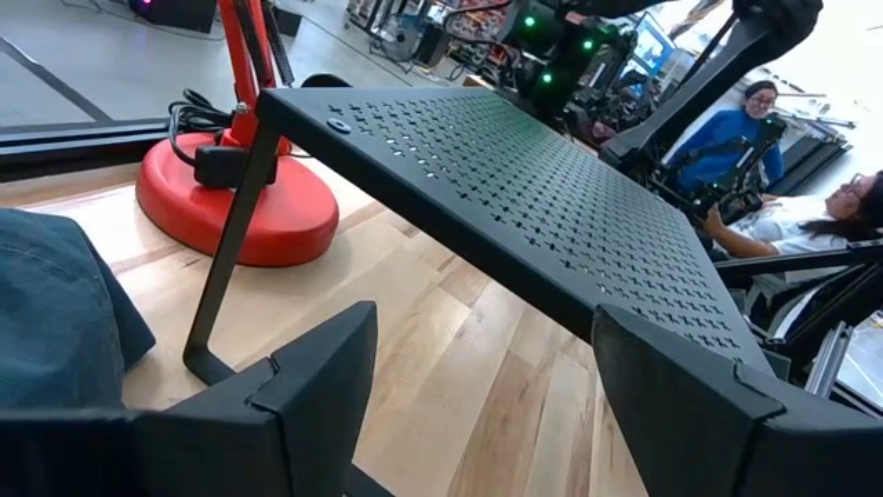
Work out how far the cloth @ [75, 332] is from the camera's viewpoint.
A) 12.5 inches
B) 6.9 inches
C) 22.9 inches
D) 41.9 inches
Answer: B
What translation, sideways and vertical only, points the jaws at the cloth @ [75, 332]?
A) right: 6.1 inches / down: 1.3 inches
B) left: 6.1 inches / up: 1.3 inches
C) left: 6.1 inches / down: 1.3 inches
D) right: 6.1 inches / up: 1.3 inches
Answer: C
